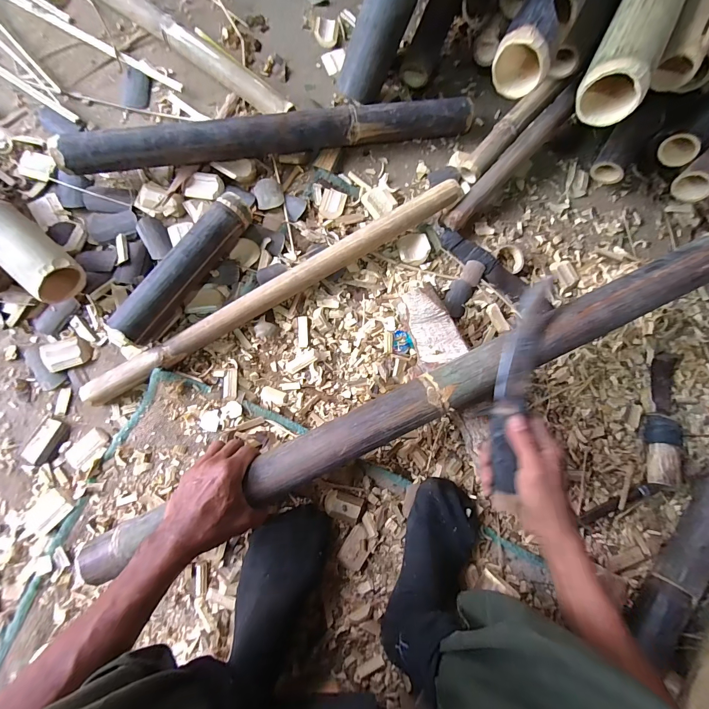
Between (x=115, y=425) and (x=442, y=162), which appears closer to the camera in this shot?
(x=115, y=425)

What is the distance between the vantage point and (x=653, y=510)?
0.543 metres

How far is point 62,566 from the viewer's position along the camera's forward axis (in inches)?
17.66

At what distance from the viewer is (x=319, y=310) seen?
0.536 m

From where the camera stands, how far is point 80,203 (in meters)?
0.525

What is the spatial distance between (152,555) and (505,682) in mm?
345

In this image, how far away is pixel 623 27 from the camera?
393 mm

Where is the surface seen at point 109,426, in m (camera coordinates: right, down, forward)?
(-0.364, 0.107, 0.490)

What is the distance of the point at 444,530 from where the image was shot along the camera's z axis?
1.563 ft

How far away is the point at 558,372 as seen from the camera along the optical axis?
0.559m

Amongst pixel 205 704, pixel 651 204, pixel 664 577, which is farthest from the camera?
pixel 651 204

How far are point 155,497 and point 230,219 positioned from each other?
1.380 ft

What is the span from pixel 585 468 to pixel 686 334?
12.66 inches

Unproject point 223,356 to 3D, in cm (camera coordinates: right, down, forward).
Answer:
(-20.7, 0.3, 51.9)

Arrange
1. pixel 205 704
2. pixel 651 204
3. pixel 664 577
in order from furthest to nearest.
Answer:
1. pixel 651 204
2. pixel 664 577
3. pixel 205 704

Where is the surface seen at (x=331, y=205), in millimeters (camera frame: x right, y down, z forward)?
(-40, -255, 565)

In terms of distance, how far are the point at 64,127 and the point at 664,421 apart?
1071 mm

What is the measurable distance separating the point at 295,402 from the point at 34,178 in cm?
54.3

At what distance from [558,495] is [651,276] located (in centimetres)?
31.3

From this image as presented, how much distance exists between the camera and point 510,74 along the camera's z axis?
425 millimetres

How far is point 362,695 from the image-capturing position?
0.447 metres

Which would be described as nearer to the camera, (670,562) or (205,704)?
(205,704)

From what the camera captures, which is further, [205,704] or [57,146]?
[57,146]
